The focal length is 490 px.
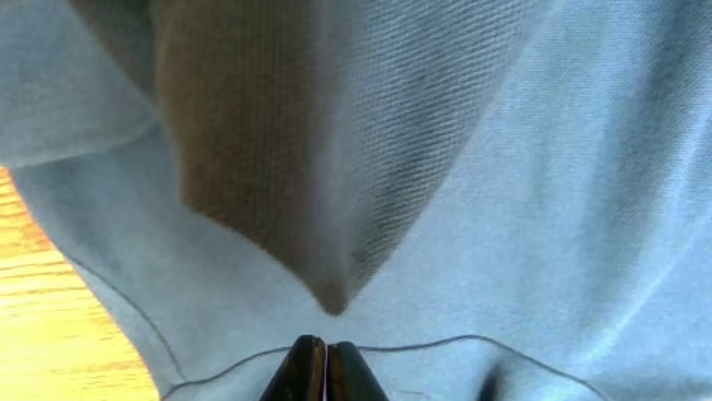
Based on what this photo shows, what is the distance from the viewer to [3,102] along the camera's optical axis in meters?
0.138

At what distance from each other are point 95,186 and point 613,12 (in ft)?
0.613

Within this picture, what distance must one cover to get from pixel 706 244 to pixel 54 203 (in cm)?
26.3

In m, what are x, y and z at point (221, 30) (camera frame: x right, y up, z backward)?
(-0.030, 0.038, -0.106)

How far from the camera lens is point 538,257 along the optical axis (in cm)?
21.2

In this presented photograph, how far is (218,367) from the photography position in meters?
0.230

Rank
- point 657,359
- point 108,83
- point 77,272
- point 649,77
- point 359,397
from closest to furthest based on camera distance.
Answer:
1. point 359,397
2. point 108,83
3. point 649,77
4. point 77,272
5. point 657,359

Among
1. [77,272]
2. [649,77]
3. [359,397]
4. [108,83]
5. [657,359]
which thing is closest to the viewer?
[359,397]

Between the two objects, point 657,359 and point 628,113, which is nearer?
point 628,113

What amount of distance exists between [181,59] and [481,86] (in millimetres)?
73

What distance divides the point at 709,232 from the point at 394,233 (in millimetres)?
159

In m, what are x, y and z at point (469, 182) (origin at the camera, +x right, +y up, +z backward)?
(0.043, 0.007, -0.189)

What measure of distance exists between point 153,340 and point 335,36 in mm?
177

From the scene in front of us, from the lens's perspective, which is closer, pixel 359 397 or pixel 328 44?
pixel 359 397

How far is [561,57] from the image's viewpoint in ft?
0.537

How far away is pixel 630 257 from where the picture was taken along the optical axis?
0.215 m

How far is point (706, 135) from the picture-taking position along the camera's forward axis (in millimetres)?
184

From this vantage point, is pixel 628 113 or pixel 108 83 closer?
pixel 108 83

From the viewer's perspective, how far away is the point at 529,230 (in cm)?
20.4

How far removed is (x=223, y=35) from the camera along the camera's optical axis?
0.348 feet

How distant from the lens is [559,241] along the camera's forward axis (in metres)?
0.207

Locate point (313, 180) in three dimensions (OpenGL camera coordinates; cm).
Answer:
(-1.0, 0.5, -11.3)

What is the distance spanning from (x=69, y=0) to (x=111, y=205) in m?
0.082
